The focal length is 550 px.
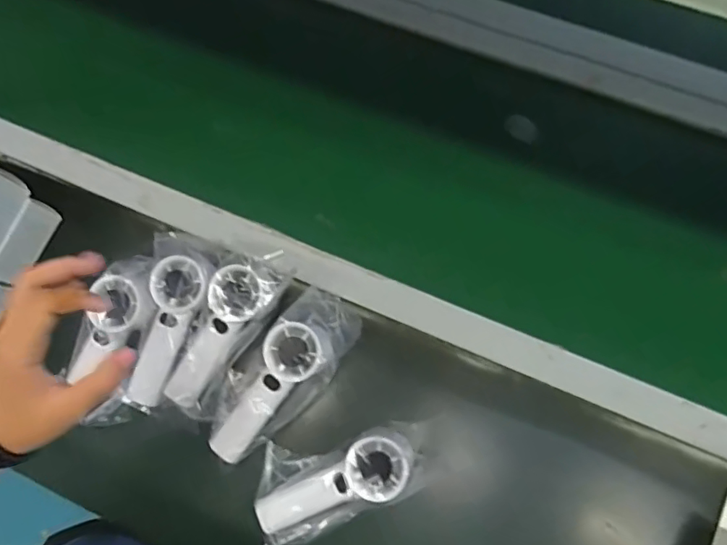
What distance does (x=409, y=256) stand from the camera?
653mm

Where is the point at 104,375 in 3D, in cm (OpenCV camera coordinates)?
(-17.2, 6.8, 36.2)

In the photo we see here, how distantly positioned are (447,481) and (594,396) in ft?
0.569

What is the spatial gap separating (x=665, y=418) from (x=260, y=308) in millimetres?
418

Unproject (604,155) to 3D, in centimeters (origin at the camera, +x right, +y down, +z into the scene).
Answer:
(29.1, -14.2, 66.0)

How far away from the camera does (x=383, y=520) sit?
0.556 m

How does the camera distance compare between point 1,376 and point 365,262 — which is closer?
point 1,376

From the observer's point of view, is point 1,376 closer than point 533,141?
Yes

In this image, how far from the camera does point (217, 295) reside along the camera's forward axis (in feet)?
1.827

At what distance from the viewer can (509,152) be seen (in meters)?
0.673

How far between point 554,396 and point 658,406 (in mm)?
100

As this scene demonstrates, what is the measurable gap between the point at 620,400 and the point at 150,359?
1.577ft

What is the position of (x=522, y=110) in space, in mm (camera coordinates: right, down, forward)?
(195, -199, 669)

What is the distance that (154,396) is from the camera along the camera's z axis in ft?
1.865

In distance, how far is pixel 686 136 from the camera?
63.8cm

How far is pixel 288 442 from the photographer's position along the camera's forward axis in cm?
58.1

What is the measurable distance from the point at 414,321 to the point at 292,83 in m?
0.346

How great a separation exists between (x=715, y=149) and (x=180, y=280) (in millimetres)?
616

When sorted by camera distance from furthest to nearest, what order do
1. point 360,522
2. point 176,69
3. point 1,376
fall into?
point 176,69, point 360,522, point 1,376

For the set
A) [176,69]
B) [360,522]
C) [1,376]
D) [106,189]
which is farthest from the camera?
[176,69]

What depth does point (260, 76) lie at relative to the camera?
698 millimetres

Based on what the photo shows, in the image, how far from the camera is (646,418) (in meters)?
0.541

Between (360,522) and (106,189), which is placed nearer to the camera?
(360,522)
